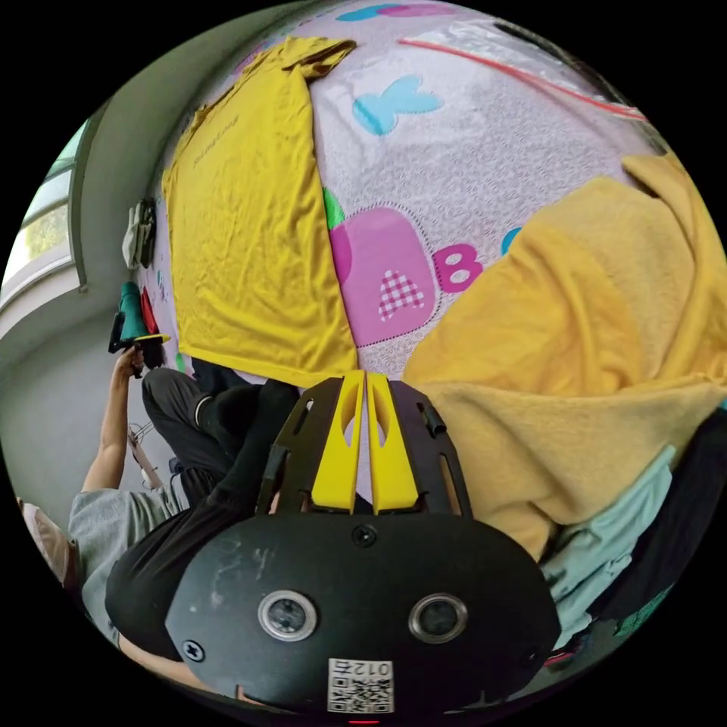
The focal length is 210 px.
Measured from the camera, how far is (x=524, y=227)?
127 mm

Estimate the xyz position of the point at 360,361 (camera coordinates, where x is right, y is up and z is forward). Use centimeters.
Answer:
(0.0, 1.1, 27.9)

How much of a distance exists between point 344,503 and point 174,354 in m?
1.072

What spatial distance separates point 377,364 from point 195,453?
24.77 inches

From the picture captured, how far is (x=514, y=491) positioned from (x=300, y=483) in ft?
0.473

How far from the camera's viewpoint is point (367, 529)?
0.046 meters

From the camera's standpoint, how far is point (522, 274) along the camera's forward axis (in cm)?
13.2

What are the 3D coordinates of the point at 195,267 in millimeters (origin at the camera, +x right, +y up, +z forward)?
(-423, 261, 409)

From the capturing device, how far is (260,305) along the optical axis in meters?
0.324

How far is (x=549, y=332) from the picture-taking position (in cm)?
10.8

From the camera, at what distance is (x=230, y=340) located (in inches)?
16.08

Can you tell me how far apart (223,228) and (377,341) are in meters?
0.384

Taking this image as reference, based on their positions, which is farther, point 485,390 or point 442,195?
point 442,195

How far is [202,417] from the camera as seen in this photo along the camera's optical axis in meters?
0.482

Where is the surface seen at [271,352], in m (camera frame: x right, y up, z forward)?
(-0.156, 0.030, 0.351)

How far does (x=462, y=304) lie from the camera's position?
167 millimetres

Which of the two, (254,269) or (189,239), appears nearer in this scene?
(254,269)

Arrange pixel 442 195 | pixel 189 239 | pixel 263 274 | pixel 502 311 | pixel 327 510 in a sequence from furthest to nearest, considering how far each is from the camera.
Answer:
pixel 189 239 → pixel 263 274 → pixel 442 195 → pixel 502 311 → pixel 327 510

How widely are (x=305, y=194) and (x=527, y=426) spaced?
0.326m

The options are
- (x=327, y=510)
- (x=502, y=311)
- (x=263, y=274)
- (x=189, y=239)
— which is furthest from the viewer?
(x=189, y=239)

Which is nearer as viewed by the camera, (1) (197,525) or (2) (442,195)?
(2) (442,195)

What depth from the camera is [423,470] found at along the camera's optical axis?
0.068 metres

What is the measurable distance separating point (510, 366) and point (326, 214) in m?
0.258
